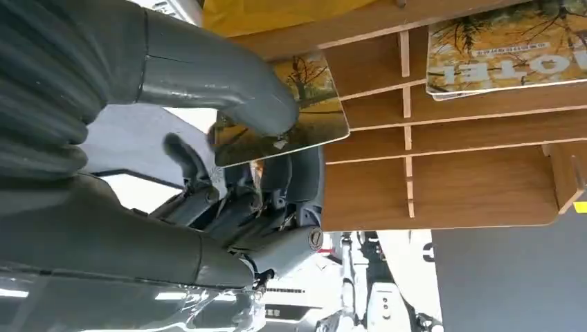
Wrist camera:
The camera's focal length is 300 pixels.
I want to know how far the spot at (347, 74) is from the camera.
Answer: 16.1 centimetres
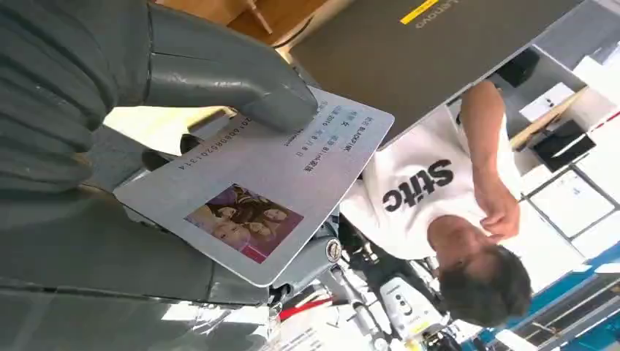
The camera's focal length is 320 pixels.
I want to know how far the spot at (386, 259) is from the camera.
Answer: 228.7 centimetres
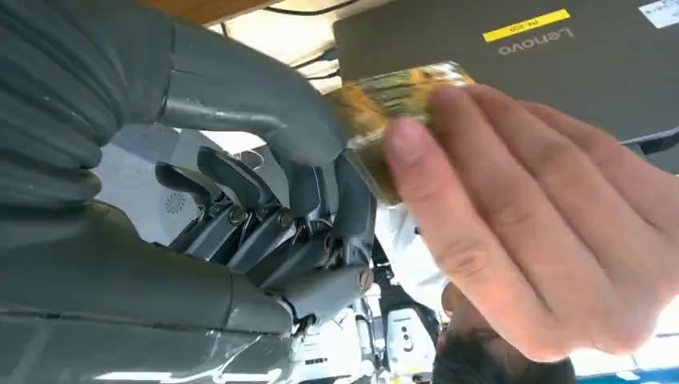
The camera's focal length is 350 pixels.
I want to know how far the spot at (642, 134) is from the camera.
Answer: 27.9 centimetres
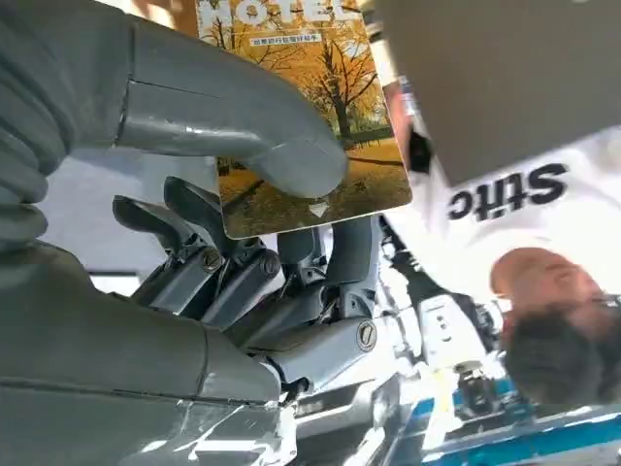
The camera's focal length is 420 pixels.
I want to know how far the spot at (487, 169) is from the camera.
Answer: 33.0 centimetres
